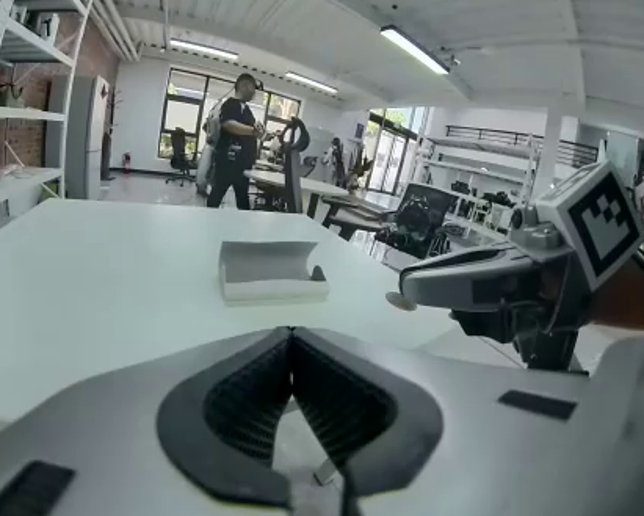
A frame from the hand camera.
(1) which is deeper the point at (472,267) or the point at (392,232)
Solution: the point at (392,232)
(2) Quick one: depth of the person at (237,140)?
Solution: 1.89 m
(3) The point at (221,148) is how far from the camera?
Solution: 1.91 m
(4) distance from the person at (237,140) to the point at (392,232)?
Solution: 1.66 m
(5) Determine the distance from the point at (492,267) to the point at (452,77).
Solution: 4.35 m
